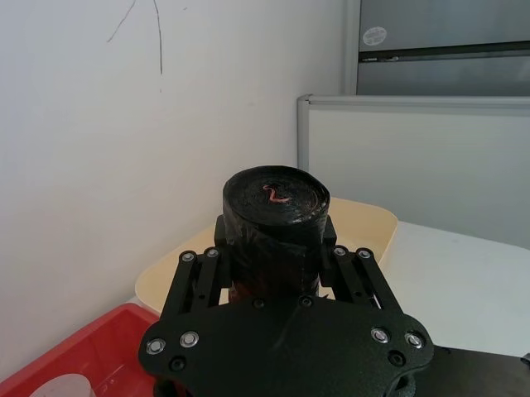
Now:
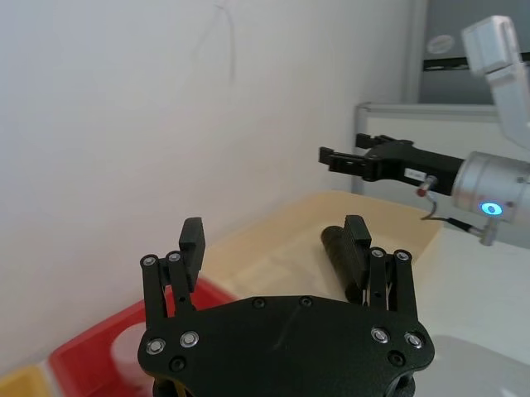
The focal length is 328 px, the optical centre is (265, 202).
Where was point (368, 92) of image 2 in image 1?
[308, 84]
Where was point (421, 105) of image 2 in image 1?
[360, 97]
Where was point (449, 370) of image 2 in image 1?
hidden
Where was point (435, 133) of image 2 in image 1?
[376, 124]
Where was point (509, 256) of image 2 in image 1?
[451, 242]
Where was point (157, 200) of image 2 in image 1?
[82, 215]
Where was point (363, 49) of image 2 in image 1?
[302, 39]
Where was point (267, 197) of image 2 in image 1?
[211, 200]
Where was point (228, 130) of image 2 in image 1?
[163, 129]
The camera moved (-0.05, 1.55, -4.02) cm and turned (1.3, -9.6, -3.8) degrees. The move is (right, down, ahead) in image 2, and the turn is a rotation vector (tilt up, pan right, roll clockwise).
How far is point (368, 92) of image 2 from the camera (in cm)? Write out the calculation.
Same point in image 1: (308, 84)
Lens distortion: small
Without the rotation = (308, 84) rotated by (-1.3, 9.6, 3.8) degrees = (373, 93)
Disparity in x = 373 - 368 = 5 px, too small to triangulate
Depth ~ 78.7 cm
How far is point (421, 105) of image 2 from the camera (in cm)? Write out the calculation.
Same point in image 1: (360, 97)
Lens distortion: small
Without the rotation = (360, 97) rotated by (-1.3, 9.6, 3.8) degrees = (429, 107)
Disparity in x = 429 - 421 = 8 px, too small to triangulate
Depth ~ 68.9 cm
